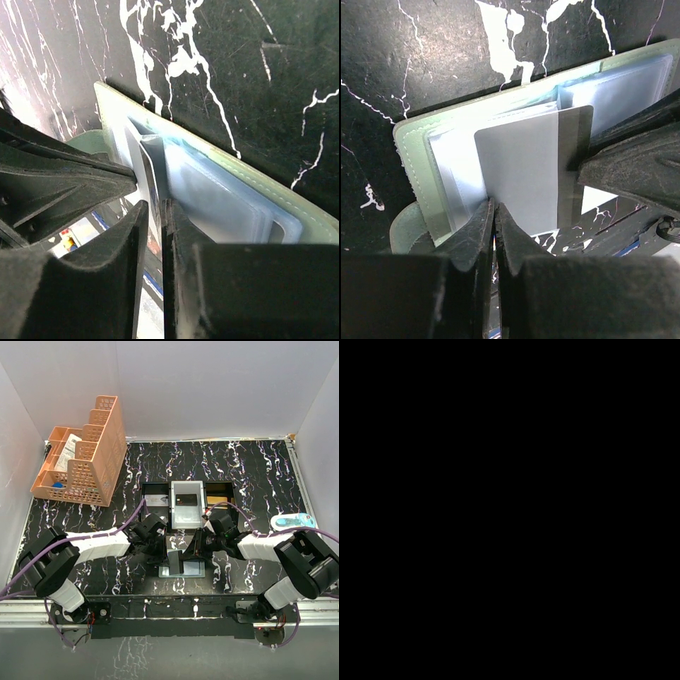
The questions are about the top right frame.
- How far should you strafe to line up with the card holder at (414, 152)?
1: 3.1 centimetres left
2: 3.1 centimetres right
- 1: 3.1 centimetres left
